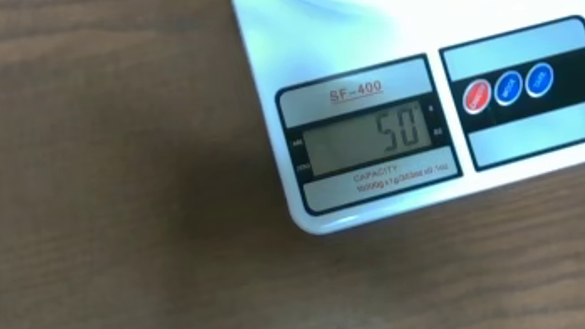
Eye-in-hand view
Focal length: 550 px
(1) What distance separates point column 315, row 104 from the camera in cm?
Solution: 23.0 cm
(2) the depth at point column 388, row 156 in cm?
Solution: 22.6 cm
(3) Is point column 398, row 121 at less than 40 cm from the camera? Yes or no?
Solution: Yes
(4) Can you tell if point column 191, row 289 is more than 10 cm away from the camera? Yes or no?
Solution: Yes
